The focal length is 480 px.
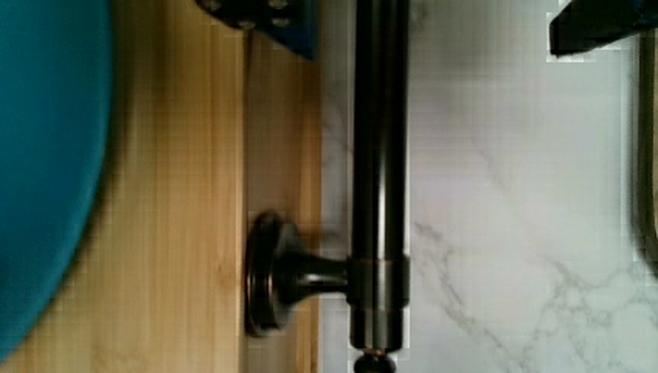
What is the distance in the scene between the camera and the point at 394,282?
0.18 m

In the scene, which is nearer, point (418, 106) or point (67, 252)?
point (67, 252)

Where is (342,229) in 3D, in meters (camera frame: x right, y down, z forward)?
(0.003, 0.028, 0.278)

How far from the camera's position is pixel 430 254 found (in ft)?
0.89

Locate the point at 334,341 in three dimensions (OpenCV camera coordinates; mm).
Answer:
(-1, 93, 280)

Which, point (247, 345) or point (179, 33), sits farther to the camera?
point (247, 345)

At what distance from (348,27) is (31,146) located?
178mm

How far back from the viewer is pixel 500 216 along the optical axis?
0.26 meters

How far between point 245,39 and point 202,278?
0.259 ft

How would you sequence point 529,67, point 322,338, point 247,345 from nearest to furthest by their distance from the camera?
point 247,345
point 529,67
point 322,338

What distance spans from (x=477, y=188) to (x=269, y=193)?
12.4cm

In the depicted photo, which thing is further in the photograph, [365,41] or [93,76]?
[365,41]

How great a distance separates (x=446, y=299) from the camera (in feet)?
0.88

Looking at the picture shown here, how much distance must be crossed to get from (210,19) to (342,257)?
164 millimetres

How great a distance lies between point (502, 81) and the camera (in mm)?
261

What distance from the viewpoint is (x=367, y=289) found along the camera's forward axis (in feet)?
0.60

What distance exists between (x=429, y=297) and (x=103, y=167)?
0.19m

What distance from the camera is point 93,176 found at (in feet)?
0.44

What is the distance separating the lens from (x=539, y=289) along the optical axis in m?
0.26

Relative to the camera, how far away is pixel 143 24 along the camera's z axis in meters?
0.15

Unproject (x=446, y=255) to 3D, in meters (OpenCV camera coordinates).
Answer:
(0.062, 0.042, 0.269)

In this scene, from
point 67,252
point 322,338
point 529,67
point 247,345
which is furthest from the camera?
point 322,338

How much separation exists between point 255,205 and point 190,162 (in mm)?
39
